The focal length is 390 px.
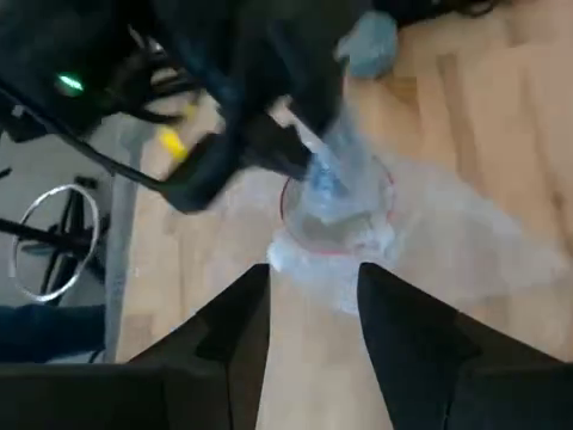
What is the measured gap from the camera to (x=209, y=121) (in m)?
0.505

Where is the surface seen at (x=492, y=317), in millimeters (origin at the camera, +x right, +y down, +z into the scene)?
(168, 83, 316)

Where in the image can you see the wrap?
(338, 221)

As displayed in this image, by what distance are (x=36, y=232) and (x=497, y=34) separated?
1.507 m

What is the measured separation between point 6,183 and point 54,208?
0.531 metres

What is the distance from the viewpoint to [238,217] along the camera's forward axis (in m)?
0.439

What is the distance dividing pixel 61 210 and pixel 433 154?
164.6 cm

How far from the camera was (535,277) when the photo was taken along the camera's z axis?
0.314m

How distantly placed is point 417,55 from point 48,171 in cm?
190.8

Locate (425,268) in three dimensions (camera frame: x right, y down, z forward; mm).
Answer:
(124, 48, 347)

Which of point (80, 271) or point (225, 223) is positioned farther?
point (80, 271)

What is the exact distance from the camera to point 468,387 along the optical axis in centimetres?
5.6

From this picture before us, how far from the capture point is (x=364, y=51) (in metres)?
0.408

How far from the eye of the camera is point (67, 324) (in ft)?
3.104

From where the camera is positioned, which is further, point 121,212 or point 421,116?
point 121,212

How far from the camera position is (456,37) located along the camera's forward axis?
1.347 ft

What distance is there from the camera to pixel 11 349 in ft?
2.726

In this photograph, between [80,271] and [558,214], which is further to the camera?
[80,271]
